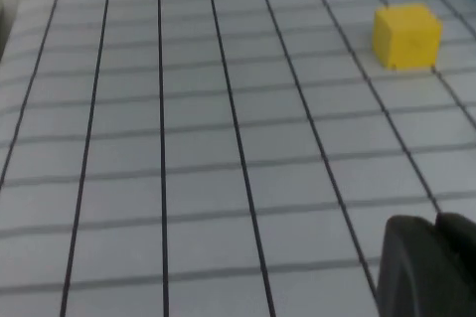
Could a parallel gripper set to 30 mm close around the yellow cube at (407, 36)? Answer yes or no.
No.
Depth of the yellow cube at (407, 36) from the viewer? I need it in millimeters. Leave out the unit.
427
